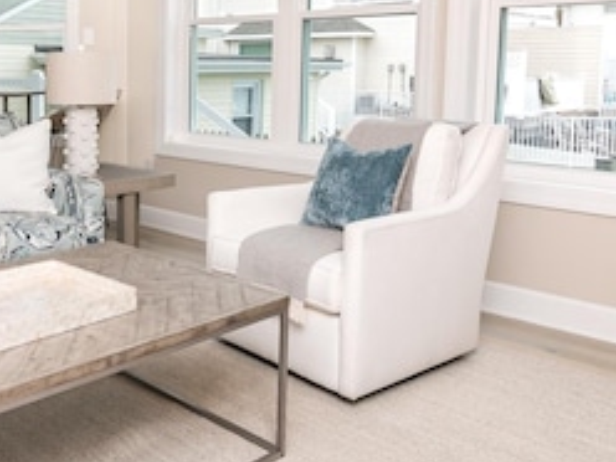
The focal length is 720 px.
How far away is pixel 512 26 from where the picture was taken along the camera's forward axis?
3.69m

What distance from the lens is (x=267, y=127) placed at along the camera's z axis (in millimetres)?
4587

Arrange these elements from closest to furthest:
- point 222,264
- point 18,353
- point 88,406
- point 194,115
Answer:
point 18,353 → point 88,406 → point 222,264 → point 194,115

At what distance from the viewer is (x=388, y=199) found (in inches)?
117

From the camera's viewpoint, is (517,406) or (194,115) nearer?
(517,406)

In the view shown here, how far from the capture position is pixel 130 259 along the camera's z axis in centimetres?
245

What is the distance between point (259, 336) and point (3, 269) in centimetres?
106

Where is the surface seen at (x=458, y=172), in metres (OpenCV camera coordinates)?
(0.55, -0.24, 3.04)

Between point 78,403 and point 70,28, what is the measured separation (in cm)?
337

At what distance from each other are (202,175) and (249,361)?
6.74 ft

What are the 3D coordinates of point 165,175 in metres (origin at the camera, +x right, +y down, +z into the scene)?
(-0.78, -0.30, 3.89)

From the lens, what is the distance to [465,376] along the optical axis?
3.02 metres

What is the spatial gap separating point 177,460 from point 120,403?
39 centimetres

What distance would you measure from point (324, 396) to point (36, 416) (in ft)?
3.26

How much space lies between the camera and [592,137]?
359cm

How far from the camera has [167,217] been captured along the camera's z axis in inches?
195

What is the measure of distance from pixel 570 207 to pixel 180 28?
8.53 ft

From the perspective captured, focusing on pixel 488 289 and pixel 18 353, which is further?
pixel 488 289

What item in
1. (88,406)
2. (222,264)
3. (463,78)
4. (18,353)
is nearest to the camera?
(18,353)

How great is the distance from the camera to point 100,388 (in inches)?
101

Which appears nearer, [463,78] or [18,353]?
[18,353]

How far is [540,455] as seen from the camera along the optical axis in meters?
2.49

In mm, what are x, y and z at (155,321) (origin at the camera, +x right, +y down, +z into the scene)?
(-401, 236, 1891)
